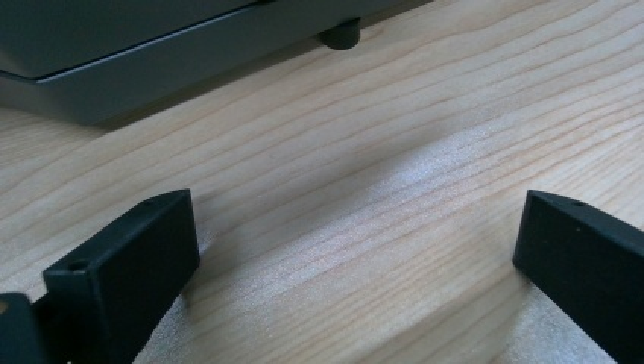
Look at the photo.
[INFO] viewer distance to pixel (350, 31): 5.9 in
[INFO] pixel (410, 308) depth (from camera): 4.2 in
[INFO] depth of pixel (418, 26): 6.5 in
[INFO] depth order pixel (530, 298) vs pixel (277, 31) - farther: pixel (277, 31)
